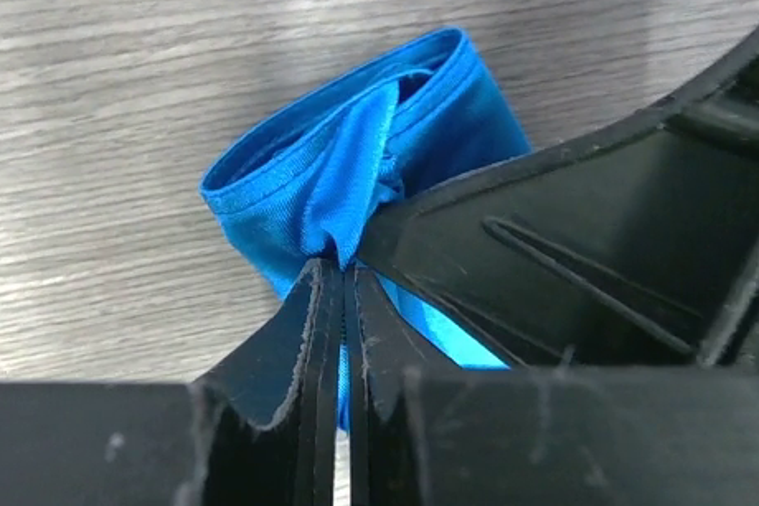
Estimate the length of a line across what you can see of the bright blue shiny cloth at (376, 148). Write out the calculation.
Physical span: about 7.7 cm
Edges: (229, 240), (491, 77)
Span in pixels = sqrt((491 - 229)^2 + (240 - 77)^2) = 309 px
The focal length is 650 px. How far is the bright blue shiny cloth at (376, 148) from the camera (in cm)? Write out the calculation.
Distance = focal length * physical span / span in pixels = 650 * 7.7 / 309 = 16.2 cm
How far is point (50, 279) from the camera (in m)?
0.16
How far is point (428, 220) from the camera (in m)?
0.15
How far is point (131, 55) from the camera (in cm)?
15.8
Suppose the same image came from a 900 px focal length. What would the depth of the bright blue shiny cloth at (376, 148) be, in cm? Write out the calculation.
Distance = focal length * physical span / span in pixels = 900 * 7.7 / 309 = 22.4 cm
